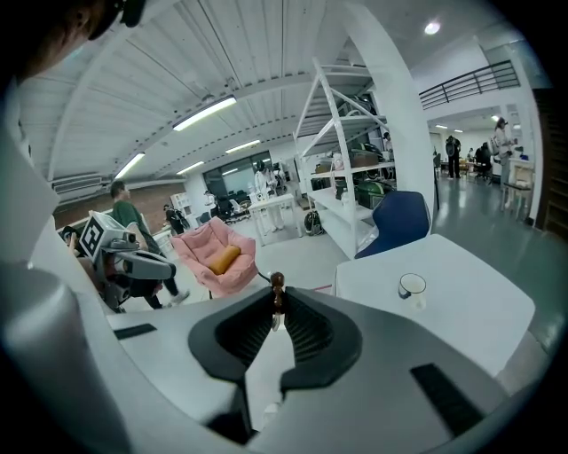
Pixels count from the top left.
Find the distance between point (325,273) and point (214,184). (Unit: meters) No need to be exact. -> 5.2
depth of point (325,273)
(Unit: meters) No need to be exact. -> 1.4
Could you estimate how much farther point (238,109) is from the camera than point (324,175)? (Unit: meters) No need to be exact. -> 0.9
the depth at point (214,184)? (Unit: meters) No need to be exact. -> 4.9
Seen from the camera, which is farther off, point (240,216) or point (334,255)? -> point (240,216)
Report the depth value at point (402,203). (Unit: meters) No need to be exact. -> 0.8
Now find how far point (402,203) is from point (240,216). (Unit: meters) No need to be exact. -> 5.1
